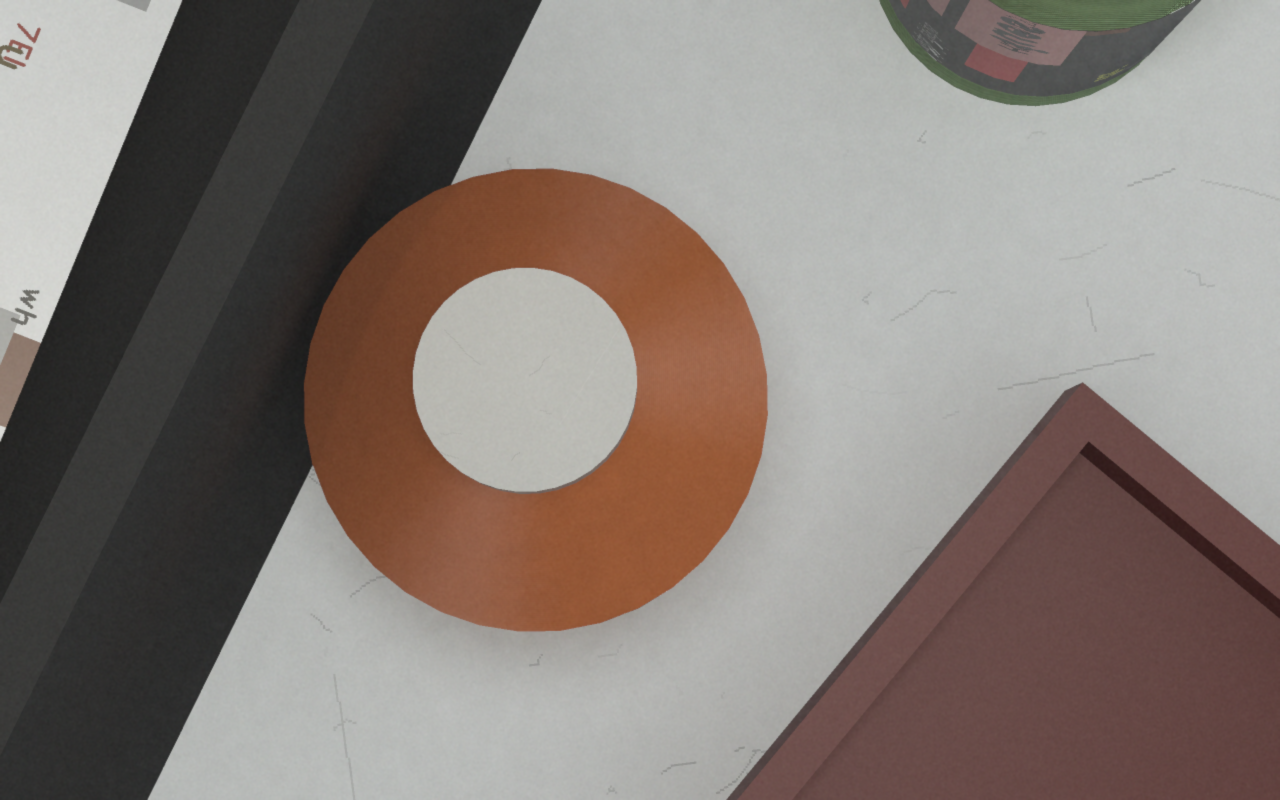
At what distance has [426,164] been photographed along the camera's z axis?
0.671 metres

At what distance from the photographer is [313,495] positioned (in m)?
0.728

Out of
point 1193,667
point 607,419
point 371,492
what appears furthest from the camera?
point 1193,667

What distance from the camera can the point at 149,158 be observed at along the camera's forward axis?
0.728 meters

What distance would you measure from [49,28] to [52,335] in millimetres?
105

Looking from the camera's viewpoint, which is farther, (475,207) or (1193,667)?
(1193,667)

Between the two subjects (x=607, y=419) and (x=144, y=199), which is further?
(x=144, y=199)

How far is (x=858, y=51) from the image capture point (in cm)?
73.2

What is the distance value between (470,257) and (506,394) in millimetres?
40

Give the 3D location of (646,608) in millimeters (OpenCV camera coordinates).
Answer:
(1, 37, 727)

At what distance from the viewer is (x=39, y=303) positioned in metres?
0.628

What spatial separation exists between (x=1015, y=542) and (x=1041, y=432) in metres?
0.033

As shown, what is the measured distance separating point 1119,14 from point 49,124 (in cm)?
16.6

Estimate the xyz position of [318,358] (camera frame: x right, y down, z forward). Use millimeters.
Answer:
(-47, -6, 596)

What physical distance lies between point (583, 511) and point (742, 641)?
0.526 feet

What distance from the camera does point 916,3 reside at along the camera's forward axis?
0.687m

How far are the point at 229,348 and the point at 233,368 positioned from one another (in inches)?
0.57

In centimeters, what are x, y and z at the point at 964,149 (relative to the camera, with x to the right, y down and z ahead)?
(5.8, -4.5, 73.1)

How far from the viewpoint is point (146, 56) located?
63.4 centimetres

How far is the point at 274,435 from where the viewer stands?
0.641m

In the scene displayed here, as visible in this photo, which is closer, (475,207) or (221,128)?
(475,207)

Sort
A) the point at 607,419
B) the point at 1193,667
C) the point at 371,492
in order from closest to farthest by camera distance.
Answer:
the point at 607,419 → the point at 371,492 → the point at 1193,667

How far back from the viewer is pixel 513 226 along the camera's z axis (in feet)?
1.911
